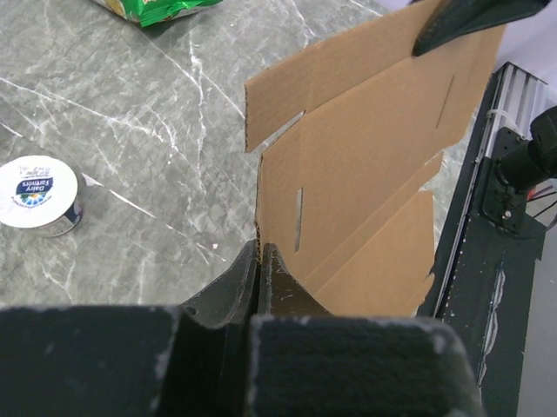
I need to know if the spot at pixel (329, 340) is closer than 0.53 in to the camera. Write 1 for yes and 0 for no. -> 0
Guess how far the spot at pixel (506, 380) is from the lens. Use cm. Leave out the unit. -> 41.1
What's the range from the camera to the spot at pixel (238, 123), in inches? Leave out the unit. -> 18.5
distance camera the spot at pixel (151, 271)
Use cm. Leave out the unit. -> 36.7
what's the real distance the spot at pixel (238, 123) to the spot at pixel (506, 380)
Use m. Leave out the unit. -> 0.471
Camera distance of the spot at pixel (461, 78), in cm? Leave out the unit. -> 27.0
